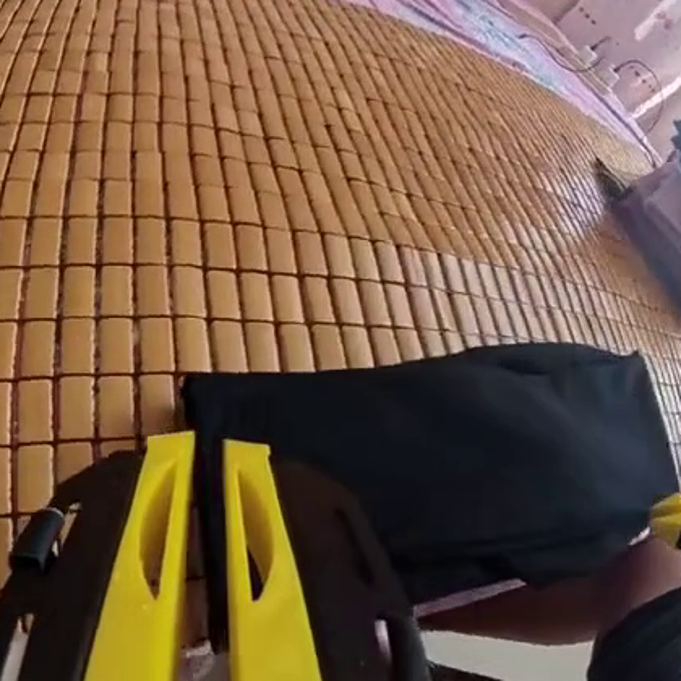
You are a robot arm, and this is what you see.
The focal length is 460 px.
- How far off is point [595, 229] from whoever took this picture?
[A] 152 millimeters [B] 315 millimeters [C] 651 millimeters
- [C]
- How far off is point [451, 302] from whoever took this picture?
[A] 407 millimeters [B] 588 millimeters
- [A]
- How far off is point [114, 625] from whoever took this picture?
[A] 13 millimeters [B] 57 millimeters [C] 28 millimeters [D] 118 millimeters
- [B]
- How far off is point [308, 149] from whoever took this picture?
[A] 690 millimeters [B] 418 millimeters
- [B]
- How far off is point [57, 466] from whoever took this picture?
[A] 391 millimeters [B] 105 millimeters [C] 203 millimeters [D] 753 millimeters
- [C]
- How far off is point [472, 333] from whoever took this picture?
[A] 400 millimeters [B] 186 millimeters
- [A]
